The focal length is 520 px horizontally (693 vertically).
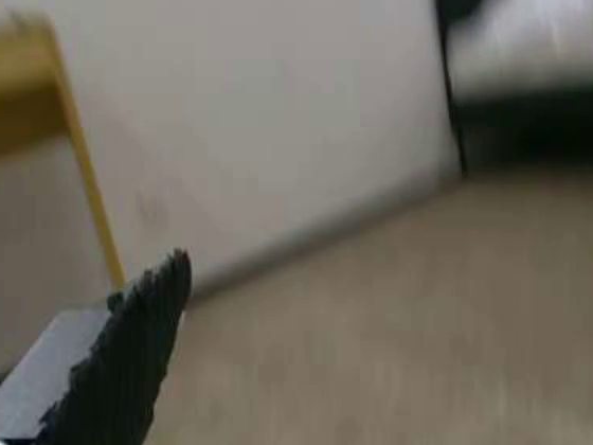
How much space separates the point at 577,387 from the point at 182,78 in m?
1.608

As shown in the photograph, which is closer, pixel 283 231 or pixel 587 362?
pixel 587 362

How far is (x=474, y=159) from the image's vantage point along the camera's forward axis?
2.501m

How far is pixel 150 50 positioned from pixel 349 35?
816 millimetres

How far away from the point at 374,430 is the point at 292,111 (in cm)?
135.9

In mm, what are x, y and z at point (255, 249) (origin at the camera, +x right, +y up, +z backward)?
(-158, -86, -2153)

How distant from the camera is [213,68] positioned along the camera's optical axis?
207.8 centimetres

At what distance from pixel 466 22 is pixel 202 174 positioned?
4.451 feet

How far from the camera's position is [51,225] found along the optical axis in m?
1.932

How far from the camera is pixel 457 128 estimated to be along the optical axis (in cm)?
246.8

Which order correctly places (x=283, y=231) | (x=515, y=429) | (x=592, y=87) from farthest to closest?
(x=283, y=231) → (x=592, y=87) → (x=515, y=429)

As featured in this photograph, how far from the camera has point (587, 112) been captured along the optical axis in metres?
1.803

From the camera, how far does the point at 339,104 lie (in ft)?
7.417

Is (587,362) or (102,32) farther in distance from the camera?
(102,32)

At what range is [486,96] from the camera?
7.323ft

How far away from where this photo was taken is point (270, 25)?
2145 mm

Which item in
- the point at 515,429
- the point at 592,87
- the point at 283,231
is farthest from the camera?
the point at 283,231

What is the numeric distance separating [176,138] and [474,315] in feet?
4.106

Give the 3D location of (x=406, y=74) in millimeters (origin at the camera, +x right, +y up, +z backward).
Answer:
(510, 508, -2371)

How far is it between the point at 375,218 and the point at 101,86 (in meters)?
1.159

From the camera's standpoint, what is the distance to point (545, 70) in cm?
189.4

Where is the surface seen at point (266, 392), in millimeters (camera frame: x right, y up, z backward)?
(-72, -322, -1301)

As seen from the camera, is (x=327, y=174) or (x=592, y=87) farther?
(x=327, y=174)
